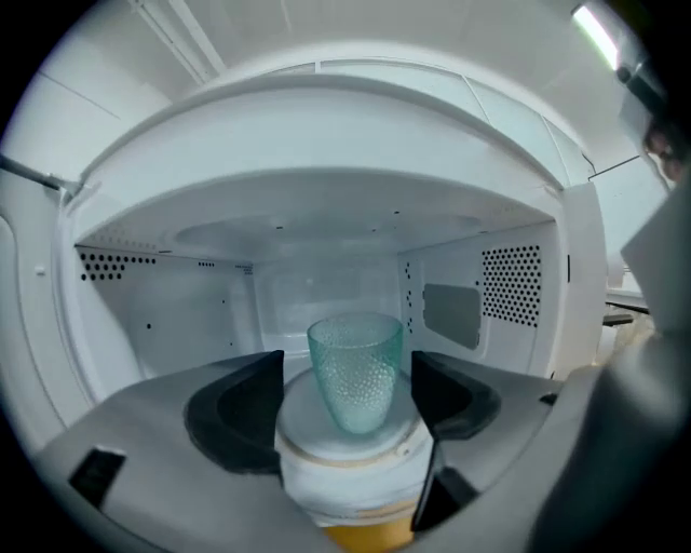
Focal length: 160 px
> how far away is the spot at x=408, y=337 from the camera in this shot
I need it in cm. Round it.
31
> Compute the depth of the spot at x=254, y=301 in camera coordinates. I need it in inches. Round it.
11
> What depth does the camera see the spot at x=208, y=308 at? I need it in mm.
153
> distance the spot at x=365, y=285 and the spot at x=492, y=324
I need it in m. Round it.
0.22
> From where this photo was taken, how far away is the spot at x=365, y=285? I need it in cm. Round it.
31
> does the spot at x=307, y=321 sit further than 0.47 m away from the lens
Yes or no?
no
